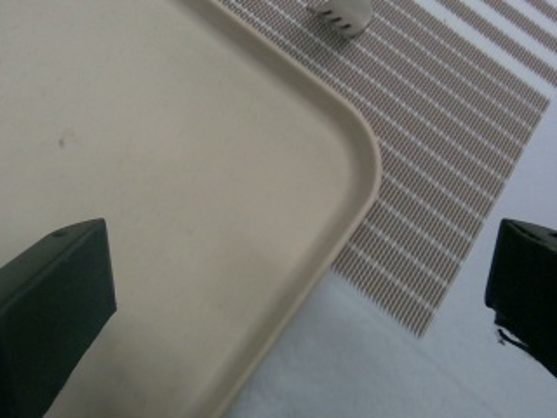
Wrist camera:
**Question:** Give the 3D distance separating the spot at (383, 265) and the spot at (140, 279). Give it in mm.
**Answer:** 97 mm

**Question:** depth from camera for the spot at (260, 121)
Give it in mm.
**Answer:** 163 mm

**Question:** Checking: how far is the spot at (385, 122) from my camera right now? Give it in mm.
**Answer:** 181 mm

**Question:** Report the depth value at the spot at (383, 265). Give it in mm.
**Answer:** 160 mm

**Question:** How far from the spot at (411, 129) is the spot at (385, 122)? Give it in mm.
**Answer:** 14 mm

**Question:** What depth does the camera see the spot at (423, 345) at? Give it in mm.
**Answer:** 153 mm

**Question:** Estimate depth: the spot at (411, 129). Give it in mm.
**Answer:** 183 mm

